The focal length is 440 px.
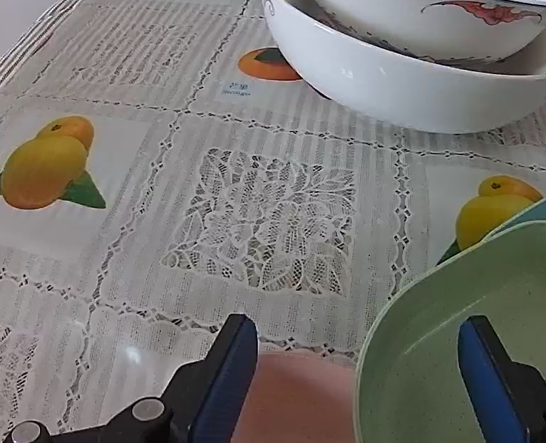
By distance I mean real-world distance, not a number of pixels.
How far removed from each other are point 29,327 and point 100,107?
0.137m

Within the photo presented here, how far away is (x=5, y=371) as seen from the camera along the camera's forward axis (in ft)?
0.510

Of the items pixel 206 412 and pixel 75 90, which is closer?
pixel 206 412

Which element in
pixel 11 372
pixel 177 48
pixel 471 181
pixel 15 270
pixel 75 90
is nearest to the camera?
pixel 11 372

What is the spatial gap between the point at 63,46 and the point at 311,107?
0.199 metres

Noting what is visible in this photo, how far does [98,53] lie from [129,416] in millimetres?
274

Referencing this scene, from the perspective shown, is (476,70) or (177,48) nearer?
(476,70)

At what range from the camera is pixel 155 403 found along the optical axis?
8.0 centimetres

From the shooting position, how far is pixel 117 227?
0.197 metres

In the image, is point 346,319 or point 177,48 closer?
point 346,319

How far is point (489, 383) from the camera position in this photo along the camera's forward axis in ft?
0.266

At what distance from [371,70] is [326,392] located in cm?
13.3

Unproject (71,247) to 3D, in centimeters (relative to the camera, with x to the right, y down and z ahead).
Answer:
(-9.5, 1.2, 19.1)

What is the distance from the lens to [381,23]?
189 millimetres

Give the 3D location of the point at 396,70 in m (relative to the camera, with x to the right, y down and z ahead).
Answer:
(0.051, -0.065, 0.174)

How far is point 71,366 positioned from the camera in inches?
6.27

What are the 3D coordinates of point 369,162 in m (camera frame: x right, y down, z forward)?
(0.050, -0.031, 0.223)

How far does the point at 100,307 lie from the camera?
0.573ft

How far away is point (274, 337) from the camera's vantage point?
168mm

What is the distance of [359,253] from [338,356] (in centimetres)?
4.9

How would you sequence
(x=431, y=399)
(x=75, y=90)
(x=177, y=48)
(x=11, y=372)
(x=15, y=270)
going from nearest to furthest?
(x=431, y=399)
(x=11, y=372)
(x=15, y=270)
(x=75, y=90)
(x=177, y=48)

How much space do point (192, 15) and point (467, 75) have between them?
228 millimetres

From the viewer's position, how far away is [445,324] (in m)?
0.129
